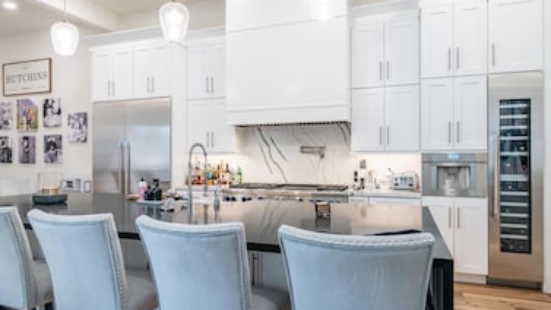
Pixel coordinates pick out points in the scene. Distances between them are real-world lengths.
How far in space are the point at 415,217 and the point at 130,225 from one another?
154 cm

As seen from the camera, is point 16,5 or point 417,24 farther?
point 16,5

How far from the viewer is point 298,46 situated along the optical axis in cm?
426

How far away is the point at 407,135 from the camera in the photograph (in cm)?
412

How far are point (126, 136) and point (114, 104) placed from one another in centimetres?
47

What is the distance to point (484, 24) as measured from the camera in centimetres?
381

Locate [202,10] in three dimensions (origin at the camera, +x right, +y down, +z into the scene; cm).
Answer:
(-99, -193, 532)

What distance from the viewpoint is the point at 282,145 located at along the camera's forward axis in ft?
16.1

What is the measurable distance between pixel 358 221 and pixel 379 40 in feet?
8.64

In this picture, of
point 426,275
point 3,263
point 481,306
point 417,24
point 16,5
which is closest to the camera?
point 426,275

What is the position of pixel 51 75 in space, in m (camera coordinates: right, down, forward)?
(-3.45, -1.23, 5.97)

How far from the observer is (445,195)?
3919 mm

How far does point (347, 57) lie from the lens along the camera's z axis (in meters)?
4.15

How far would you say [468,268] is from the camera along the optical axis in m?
3.87

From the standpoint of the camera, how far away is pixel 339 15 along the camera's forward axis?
412cm

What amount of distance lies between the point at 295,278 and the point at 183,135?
3799mm

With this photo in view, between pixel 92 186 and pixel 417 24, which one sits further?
pixel 92 186

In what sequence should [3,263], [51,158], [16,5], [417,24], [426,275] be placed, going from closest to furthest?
1. [426,275]
2. [3,263]
3. [417,24]
4. [16,5]
5. [51,158]

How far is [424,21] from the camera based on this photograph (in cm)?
395

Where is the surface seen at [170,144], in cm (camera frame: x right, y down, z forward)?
(-129, -14, 483)

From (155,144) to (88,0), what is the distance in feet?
7.08

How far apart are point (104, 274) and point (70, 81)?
507 cm
